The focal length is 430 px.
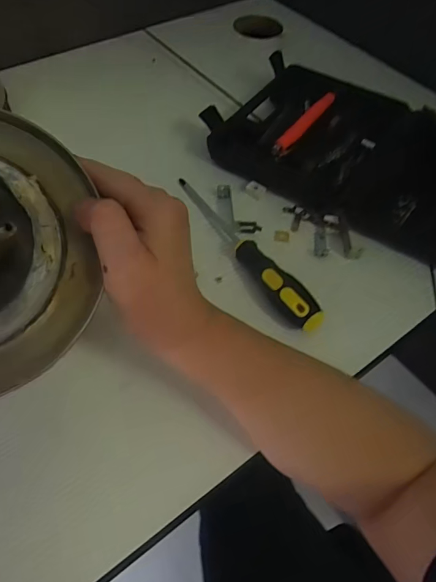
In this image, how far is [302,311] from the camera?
0.352 meters

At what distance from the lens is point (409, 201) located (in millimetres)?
460

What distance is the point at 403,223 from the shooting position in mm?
455

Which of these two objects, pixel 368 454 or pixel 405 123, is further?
pixel 405 123

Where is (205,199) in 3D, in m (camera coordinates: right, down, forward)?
(-0.013, -0.098, 0.461)

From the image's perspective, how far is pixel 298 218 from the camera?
45.1 centimetres

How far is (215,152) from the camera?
1.581 ft

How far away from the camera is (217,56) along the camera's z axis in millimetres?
633

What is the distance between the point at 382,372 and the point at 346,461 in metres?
0.270

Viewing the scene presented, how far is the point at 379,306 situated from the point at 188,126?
0.311m

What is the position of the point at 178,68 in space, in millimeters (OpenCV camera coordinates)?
(-56, -318, 613)

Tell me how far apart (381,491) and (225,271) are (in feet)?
0.721

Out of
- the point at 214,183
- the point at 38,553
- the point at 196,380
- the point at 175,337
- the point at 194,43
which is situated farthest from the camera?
the point at 194,43

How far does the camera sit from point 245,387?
293 mm

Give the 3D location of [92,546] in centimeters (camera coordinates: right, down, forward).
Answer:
(-9.3, 18.8, 31.5)

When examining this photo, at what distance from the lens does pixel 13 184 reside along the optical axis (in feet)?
0.727

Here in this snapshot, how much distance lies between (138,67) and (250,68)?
157 mm

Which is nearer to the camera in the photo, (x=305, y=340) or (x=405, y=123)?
(x=305, y=340)

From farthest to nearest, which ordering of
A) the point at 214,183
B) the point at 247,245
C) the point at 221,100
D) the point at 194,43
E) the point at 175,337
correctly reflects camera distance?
the point at 194,43 > the point at 221,100 > the point at 214,183 > the point at 247,245 > the point at 175,337

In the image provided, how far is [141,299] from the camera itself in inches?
8.83

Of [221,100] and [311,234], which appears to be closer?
[311,234]

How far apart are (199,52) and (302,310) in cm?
48.3

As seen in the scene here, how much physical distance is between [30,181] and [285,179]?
311 mm
